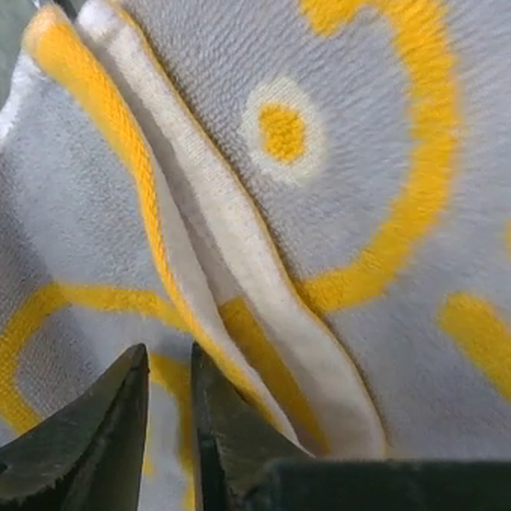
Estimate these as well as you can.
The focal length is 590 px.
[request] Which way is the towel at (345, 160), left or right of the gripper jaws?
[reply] right
